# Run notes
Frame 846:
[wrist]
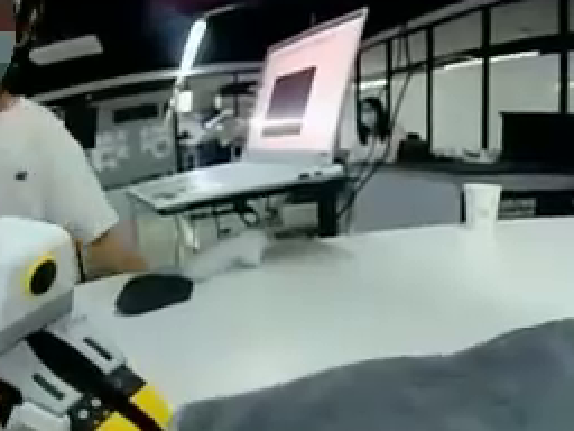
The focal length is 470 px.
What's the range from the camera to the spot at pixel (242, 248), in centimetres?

Roughly 67.0 centimetres.

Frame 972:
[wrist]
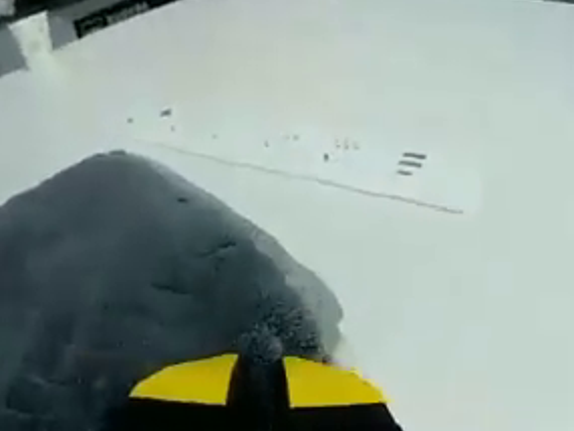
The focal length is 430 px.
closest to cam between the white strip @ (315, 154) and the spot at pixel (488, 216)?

The spot at pixel (488, 216).

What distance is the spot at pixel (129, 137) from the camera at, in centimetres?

Roughly 31.5 centimetres.

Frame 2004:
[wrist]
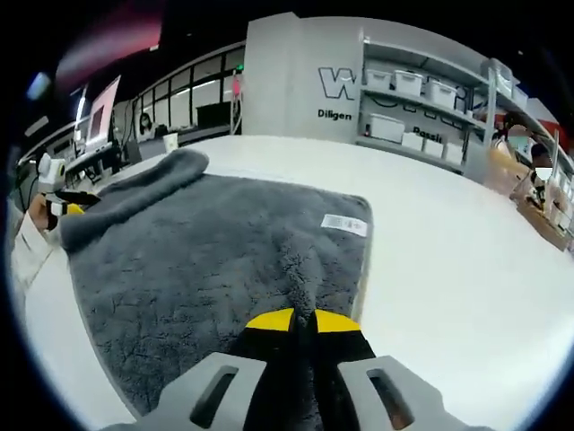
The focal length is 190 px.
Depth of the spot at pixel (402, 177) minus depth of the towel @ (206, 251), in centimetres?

Roughly 26.9 centimetres.

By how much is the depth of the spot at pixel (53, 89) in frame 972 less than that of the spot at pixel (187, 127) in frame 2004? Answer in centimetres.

207.3 centimetres.

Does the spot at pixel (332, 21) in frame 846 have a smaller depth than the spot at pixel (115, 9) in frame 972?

Yes.

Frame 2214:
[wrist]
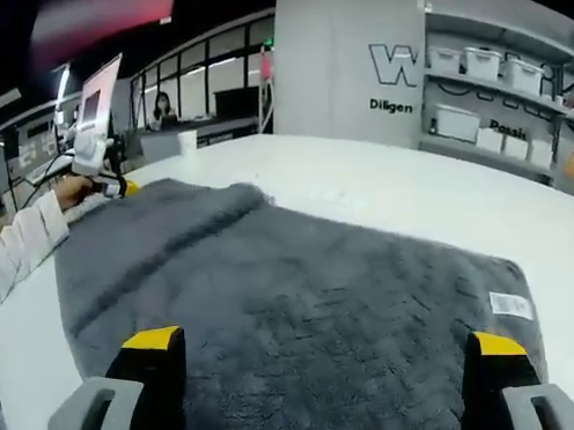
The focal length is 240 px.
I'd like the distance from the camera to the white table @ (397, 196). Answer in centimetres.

Roughly 40.9 centimetres.

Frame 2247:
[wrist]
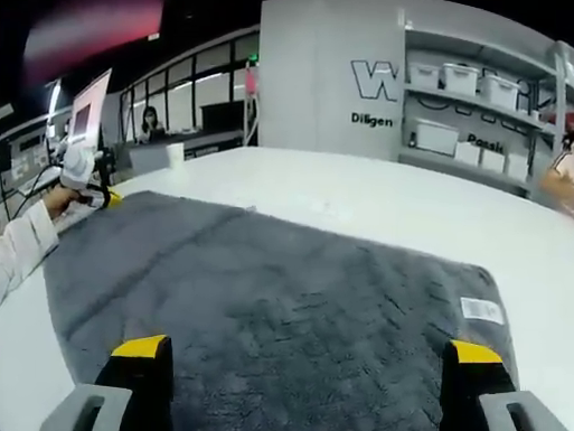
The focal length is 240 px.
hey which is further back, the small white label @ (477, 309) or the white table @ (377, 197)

The white table.

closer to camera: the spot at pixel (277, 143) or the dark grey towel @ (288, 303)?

The dark grey towel @ (288, 303).

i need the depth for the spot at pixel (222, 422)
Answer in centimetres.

Roughly 10.0 centimetres.

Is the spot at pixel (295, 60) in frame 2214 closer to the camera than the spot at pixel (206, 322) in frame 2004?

No.

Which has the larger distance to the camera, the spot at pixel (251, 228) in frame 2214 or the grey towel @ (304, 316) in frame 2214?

The spot at pixel (251, 228) in frame 2214.

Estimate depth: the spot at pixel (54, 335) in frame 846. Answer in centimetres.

Roughly 28.6 centimetres.

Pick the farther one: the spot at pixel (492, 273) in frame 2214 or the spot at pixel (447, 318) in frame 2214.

The spot at pixel (492, 273) in frame 2214.

